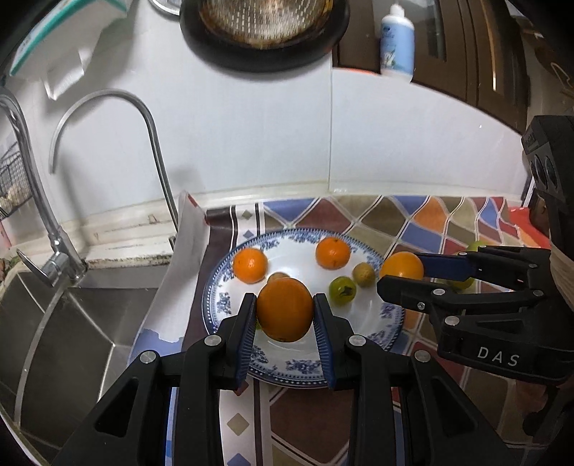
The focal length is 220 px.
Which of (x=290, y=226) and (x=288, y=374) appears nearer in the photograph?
(x=288, y=374)

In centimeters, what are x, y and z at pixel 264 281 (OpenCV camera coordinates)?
(-2.2, 4.4, 25.3)

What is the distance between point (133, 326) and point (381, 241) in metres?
0.37

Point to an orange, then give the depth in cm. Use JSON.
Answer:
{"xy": [285, 310], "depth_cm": 10.0}

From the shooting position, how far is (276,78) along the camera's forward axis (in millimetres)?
240

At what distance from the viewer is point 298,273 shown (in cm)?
26.3

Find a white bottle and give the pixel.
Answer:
(397, 39)

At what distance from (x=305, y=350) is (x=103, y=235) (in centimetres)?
42.8

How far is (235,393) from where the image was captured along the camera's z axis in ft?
0.50

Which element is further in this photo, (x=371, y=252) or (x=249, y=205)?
(x=249, y=205)

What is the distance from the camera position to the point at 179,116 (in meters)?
0.26

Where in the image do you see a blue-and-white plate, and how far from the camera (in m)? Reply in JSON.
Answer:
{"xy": [219, 301], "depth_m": 0.222}

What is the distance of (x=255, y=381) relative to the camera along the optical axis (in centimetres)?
16.1

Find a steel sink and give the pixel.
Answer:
[53,322]

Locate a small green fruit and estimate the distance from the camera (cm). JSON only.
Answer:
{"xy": [342, 290], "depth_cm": 21.0}

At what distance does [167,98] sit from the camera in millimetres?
233

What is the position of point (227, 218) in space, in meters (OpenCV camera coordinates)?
(-0.087, -0.039, 0.328)

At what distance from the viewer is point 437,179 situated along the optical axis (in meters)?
0.35

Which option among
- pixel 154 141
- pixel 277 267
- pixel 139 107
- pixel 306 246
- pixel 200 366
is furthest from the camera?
pixel 306 246

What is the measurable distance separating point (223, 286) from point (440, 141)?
0.44 metres

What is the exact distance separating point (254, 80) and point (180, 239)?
23.3cm

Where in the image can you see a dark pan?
(265, 32)

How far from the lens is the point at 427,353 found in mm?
61
